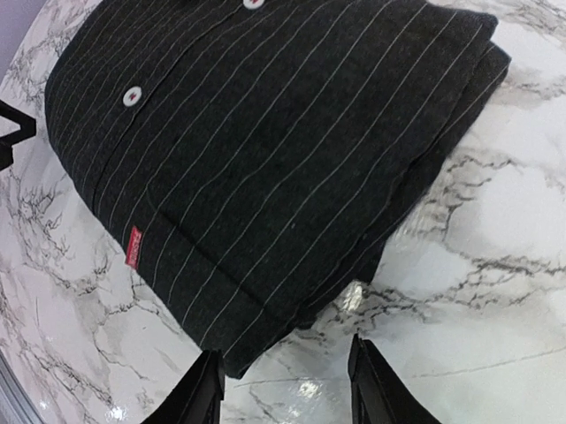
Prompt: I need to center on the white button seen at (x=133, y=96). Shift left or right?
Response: left

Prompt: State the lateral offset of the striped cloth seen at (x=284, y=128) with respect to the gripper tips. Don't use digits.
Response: right: two millimetres

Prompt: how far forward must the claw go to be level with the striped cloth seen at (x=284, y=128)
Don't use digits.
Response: fifty-two millimetres

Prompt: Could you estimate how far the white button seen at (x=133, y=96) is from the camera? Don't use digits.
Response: one hundred thirty-seven millimetres

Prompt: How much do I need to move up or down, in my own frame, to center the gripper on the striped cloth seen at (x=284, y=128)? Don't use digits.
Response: up: sixty-six millimetres

